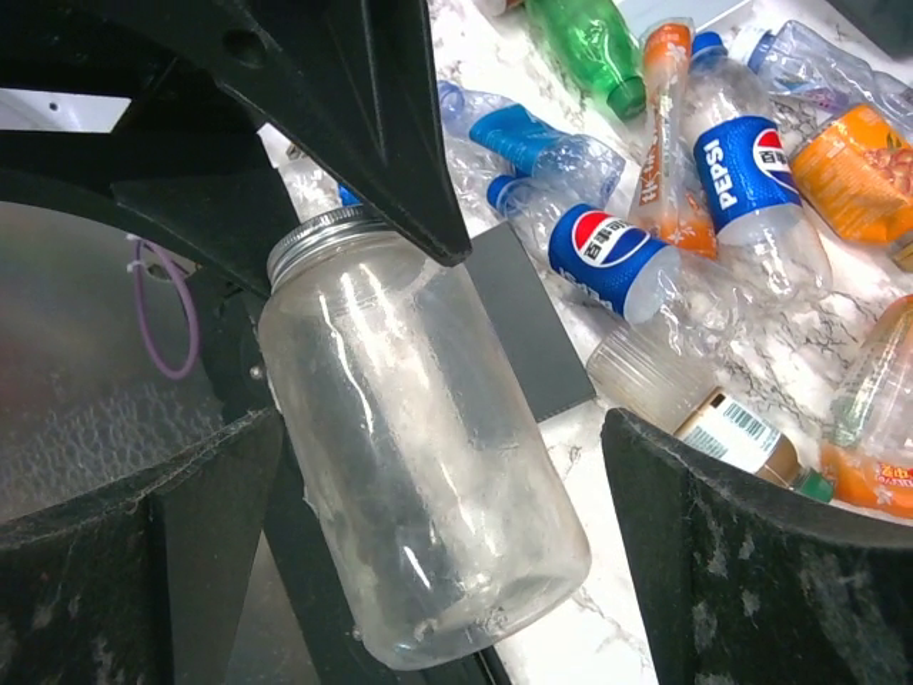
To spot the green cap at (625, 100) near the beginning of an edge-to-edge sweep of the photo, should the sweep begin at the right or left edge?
right
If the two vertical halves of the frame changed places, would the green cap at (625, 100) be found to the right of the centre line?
no
